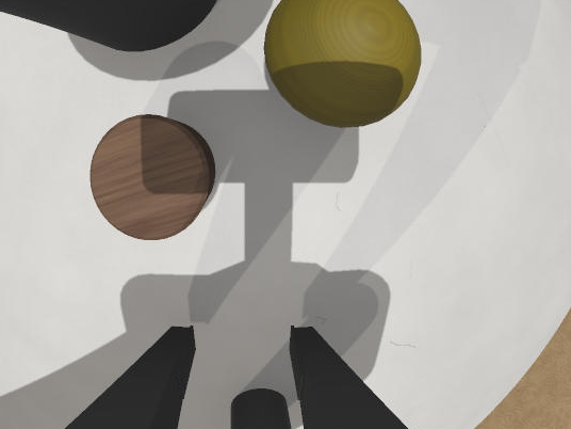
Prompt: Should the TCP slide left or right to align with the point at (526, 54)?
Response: Right.

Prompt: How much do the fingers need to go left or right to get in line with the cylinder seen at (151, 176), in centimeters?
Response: 2.1 cm to the left.

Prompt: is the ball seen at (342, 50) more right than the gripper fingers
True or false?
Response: True.

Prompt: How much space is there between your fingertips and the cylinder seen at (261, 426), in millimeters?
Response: 36 mm.

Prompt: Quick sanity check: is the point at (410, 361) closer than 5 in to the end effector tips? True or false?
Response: True.

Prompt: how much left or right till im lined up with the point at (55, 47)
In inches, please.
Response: 2.6 in to the left.

